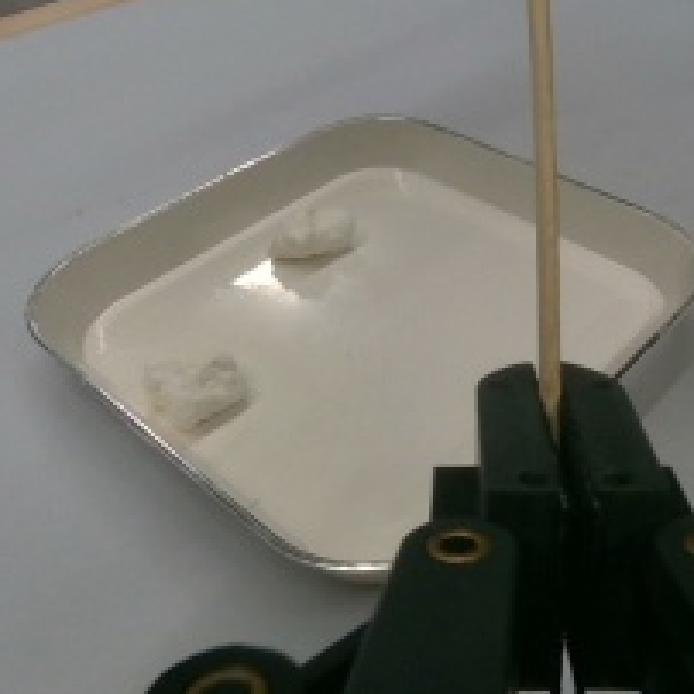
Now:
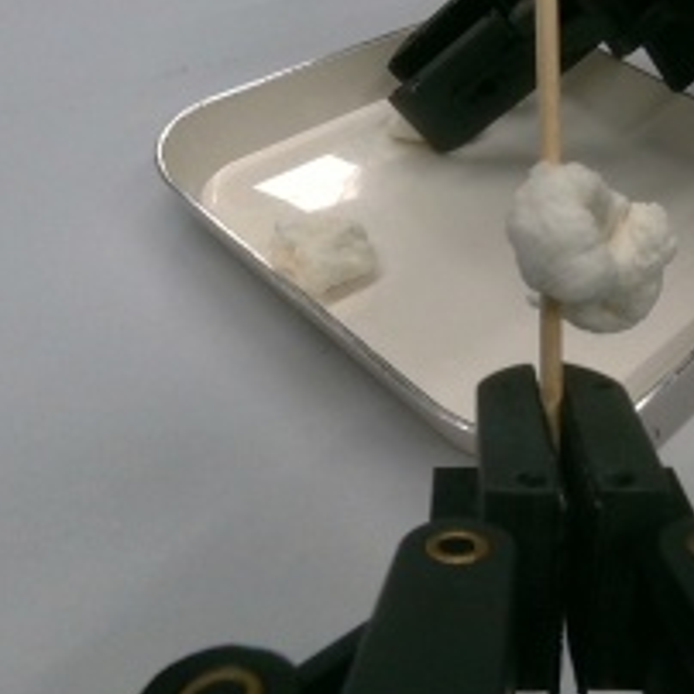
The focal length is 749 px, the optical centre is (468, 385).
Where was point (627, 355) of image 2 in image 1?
hidden
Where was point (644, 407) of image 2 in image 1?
hidden
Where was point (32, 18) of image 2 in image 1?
out of view
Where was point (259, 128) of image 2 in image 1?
[132, 270]
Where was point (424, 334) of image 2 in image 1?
[290, 461]
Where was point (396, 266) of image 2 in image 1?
[266, 390]
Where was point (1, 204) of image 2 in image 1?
out of view
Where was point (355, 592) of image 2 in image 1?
out of view
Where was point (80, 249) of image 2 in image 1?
out of view
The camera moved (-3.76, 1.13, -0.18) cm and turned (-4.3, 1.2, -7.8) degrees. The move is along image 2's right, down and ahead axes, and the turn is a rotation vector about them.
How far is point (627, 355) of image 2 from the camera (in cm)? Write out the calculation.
Same point in image 1: hidden, so can't triangulate
Depth ≈ 18.6 cm
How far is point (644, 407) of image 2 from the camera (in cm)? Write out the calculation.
Same point in image 1: hidden, so can't triangulate
Depth ≈ 16.0 cm
